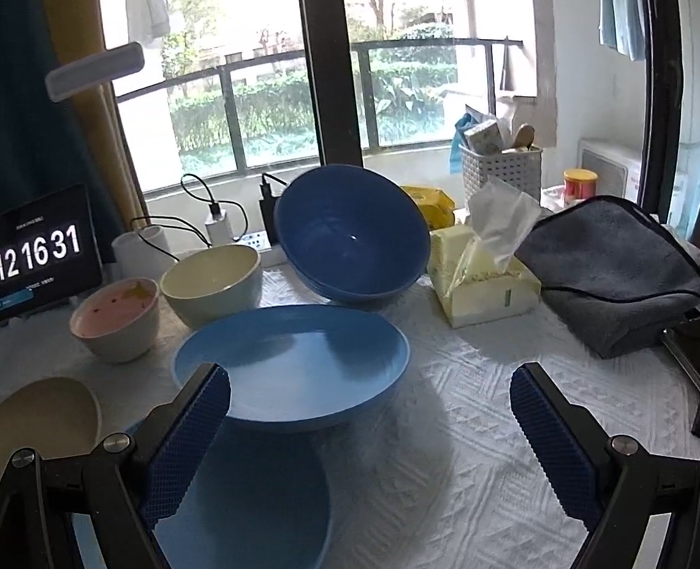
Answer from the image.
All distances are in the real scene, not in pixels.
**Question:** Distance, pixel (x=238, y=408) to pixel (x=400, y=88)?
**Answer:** ~2.03 metres

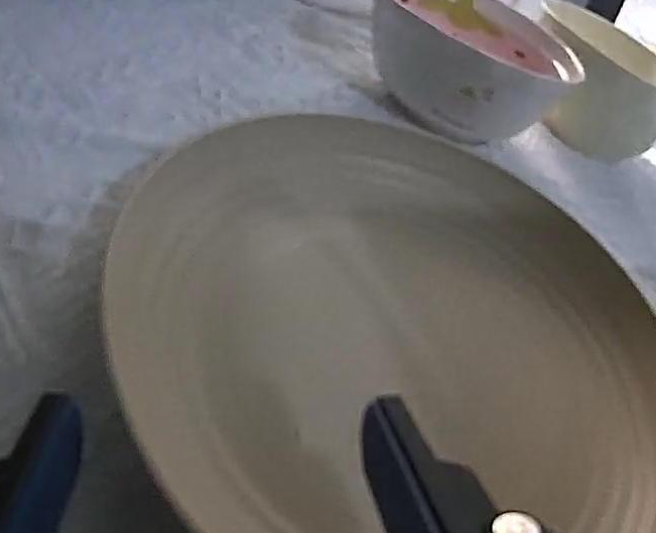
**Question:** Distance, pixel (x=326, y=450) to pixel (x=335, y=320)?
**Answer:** ~0.05 metres

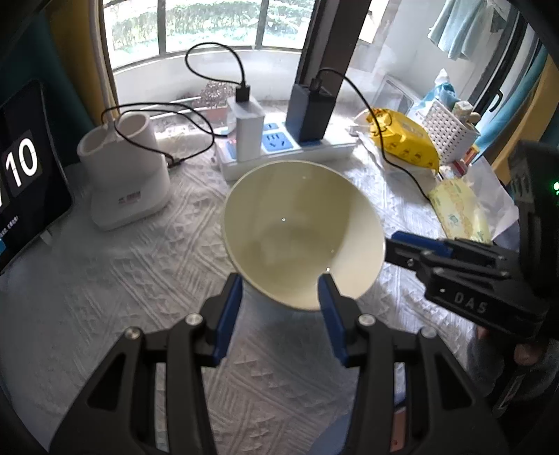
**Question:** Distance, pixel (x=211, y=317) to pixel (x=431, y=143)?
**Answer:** ~0.37 metres

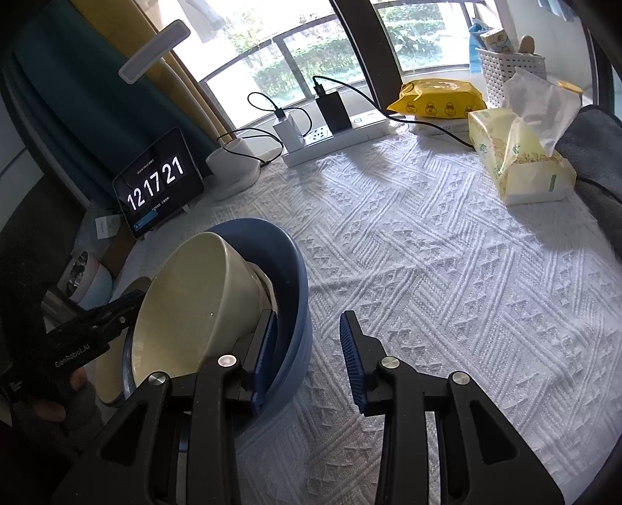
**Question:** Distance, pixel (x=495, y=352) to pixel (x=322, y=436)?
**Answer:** ~0.13 metres

